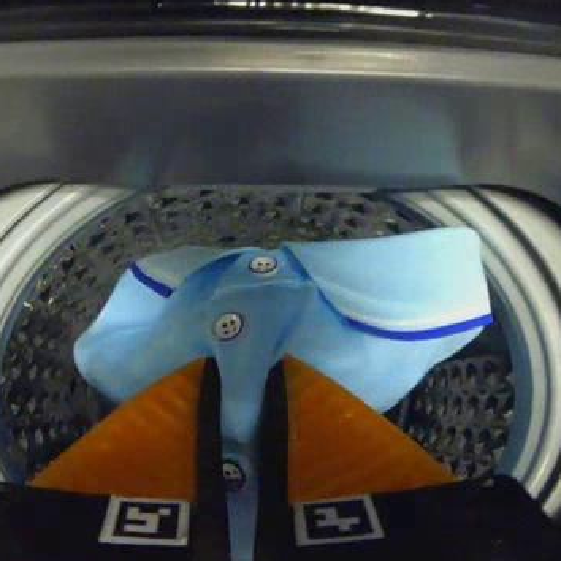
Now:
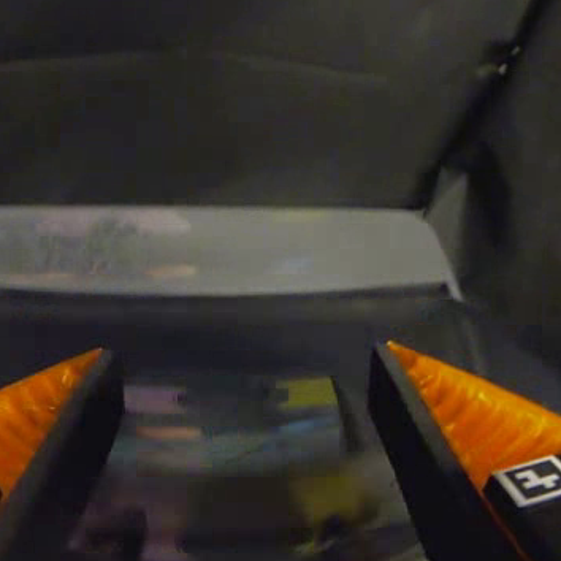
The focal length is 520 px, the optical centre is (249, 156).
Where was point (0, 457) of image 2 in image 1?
on the gripper
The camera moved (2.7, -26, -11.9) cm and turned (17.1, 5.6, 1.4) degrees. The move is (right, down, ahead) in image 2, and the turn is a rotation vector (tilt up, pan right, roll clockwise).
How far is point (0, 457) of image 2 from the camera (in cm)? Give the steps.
In image 1: it moves with the camera, so can't triangulate
Depth by eye ≈ 8.1 cm
